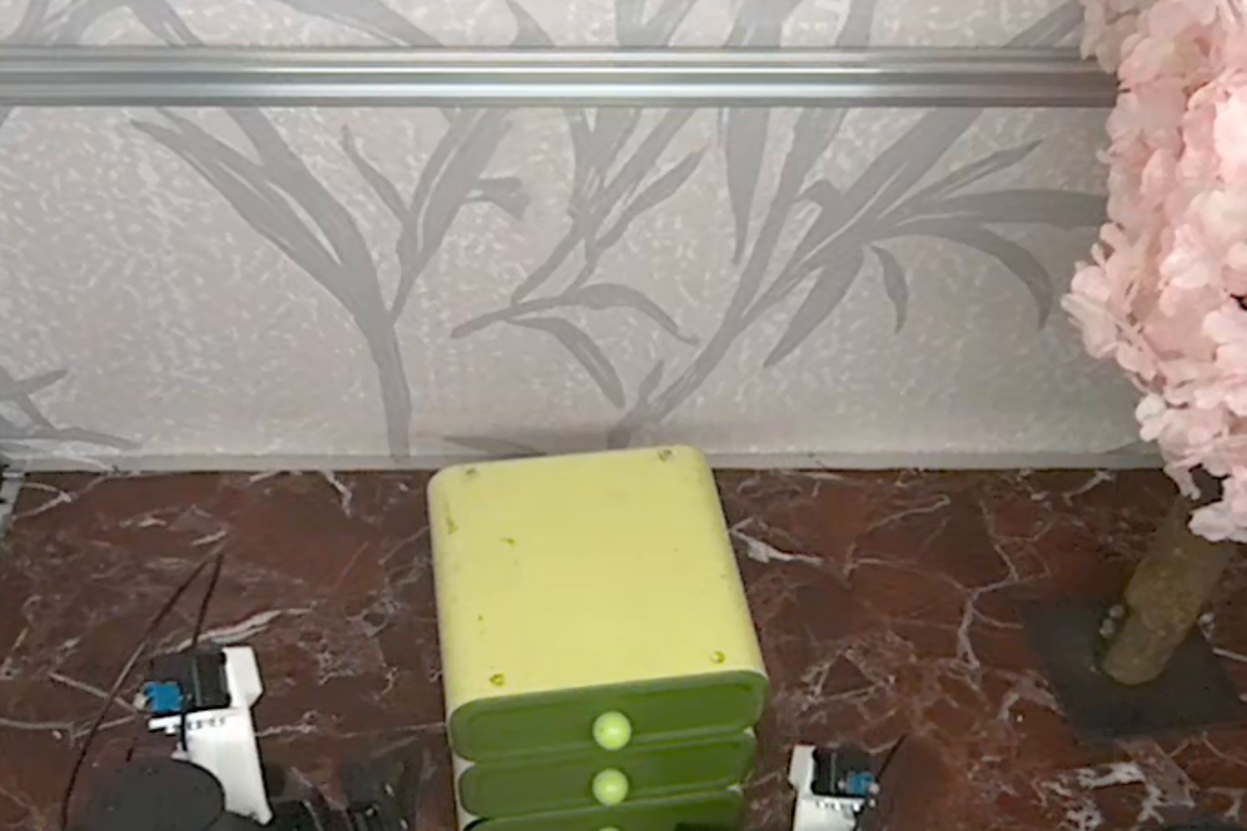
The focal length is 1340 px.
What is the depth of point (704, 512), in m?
0.909
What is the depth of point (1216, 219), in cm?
63.3
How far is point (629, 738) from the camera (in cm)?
82.7
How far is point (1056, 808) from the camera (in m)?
1.007
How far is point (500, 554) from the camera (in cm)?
86.9
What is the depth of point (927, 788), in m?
1.022
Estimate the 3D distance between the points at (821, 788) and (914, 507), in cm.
42.8
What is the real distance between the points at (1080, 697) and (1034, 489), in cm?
23.3
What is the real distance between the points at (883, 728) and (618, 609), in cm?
31.5
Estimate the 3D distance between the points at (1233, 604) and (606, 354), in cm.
57.5
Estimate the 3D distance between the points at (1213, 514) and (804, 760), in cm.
29.6
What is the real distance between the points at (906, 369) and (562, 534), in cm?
47.3
